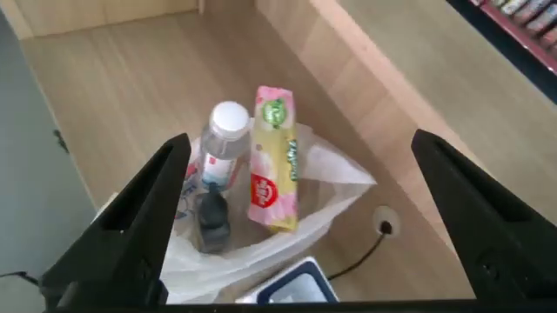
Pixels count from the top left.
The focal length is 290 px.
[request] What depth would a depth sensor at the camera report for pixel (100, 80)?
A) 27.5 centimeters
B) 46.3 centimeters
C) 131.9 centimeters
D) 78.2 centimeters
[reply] B
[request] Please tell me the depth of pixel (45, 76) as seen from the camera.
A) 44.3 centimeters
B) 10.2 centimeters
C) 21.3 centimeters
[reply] A
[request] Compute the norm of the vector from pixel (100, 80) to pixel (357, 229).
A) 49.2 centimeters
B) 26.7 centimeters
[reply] A
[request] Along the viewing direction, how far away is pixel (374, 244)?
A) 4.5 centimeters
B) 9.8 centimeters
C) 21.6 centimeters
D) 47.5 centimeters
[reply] D
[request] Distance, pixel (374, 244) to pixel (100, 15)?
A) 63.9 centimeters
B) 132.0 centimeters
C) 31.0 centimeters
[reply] A
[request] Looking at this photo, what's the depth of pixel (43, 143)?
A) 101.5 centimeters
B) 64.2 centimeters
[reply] A
